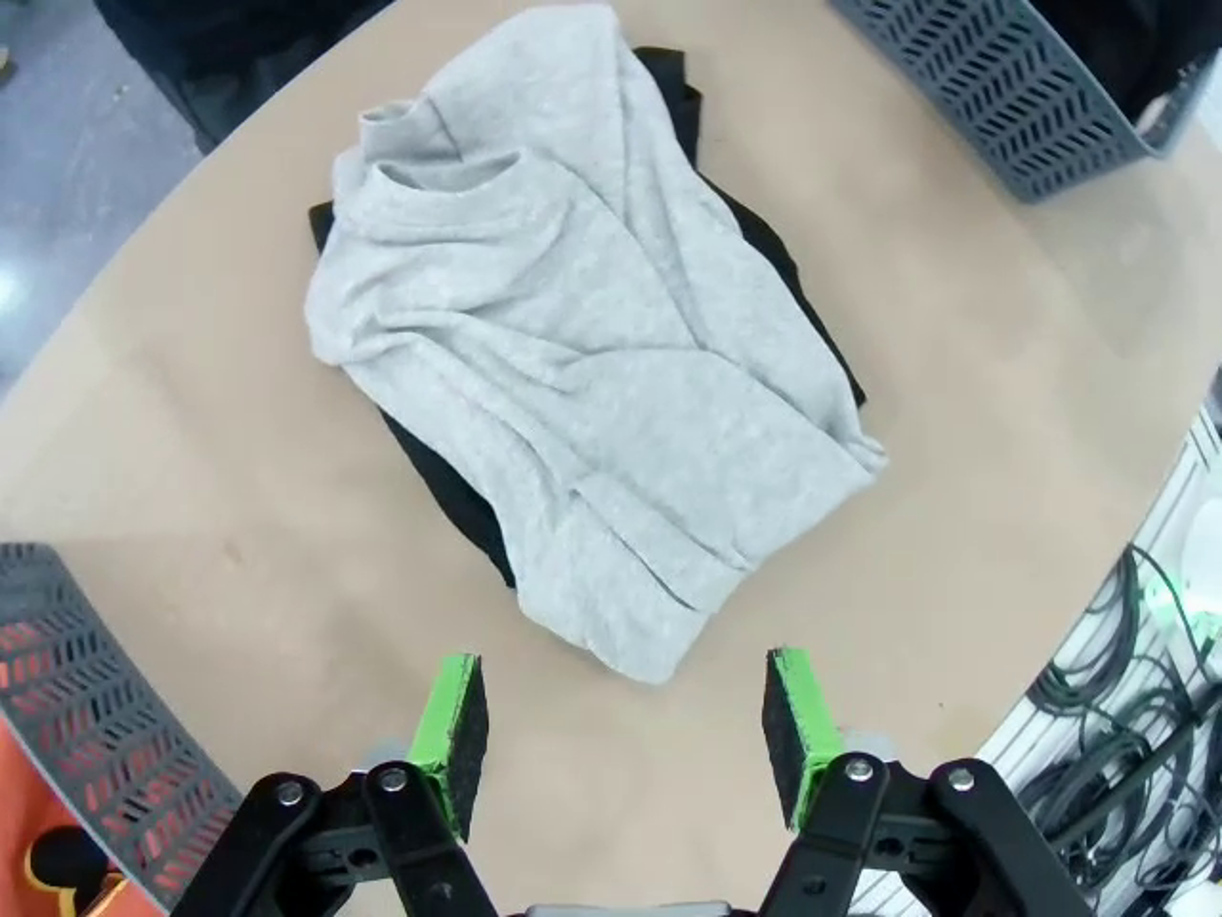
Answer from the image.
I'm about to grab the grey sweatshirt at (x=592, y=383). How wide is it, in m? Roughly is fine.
Close to 0.18 m.
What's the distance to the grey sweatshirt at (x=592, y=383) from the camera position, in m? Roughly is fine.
It's roughly 0.30 m from the lens.
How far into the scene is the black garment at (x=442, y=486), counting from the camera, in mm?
Around 318 mm.
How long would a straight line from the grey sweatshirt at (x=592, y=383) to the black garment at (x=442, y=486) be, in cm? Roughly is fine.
I'd say 9 cm.
